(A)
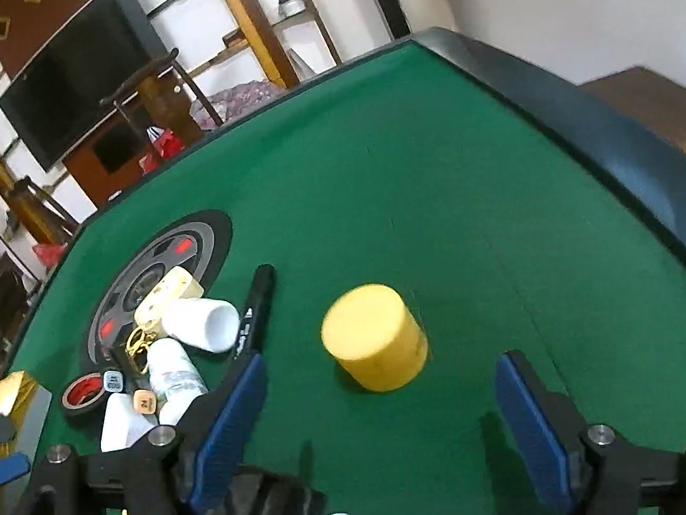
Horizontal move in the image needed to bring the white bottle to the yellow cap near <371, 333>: right.
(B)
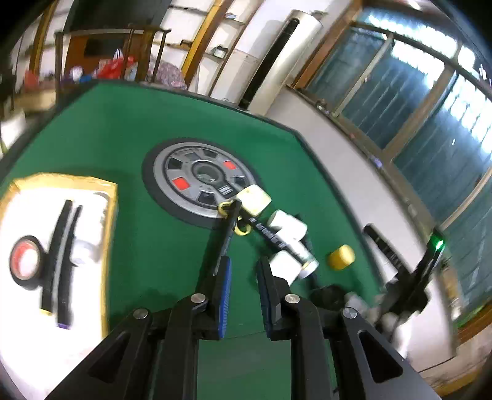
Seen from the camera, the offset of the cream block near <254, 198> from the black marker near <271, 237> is 2.2 centimetres left, 5.8 centimetres up and 4.6 centimetres forward.
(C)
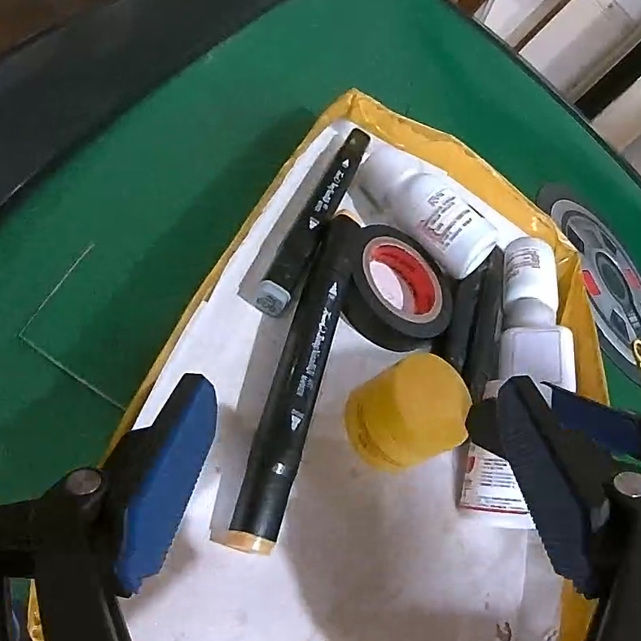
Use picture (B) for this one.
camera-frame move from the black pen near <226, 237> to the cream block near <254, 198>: 4.0 centimetres right, 5.4 centimetres up and 6.9 centimetres forward
